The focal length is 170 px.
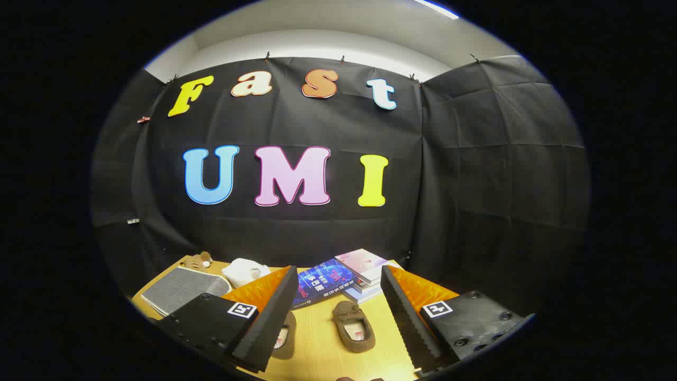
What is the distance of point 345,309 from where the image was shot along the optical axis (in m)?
0.403

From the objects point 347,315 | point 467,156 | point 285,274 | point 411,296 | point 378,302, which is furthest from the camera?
point 467,156

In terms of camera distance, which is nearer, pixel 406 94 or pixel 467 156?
pixel 467 156

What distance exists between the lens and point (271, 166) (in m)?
0.761

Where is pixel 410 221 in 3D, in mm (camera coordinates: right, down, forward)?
(417, 170, 1011)

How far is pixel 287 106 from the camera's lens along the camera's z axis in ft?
2.472

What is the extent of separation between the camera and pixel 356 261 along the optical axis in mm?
663

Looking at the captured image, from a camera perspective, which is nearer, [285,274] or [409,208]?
[285,274]

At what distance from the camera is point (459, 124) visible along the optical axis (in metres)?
0.750

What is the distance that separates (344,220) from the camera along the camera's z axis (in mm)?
887

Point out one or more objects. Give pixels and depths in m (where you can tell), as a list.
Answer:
- grey flat storage box (182, 288)
- wooden table (317, 349)
- blue book (322, 283): 0.529 m
- small brown toy (198, 260)

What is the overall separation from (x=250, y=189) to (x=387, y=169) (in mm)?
730

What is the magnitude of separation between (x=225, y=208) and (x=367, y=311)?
798mm

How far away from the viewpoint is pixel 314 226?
2.763 ft

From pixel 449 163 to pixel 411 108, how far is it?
1.642 ft

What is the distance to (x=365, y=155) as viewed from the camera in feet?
2.939

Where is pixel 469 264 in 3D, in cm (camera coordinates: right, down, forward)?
(68.5, 41.7, 68.4)

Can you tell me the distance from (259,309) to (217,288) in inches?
16.95
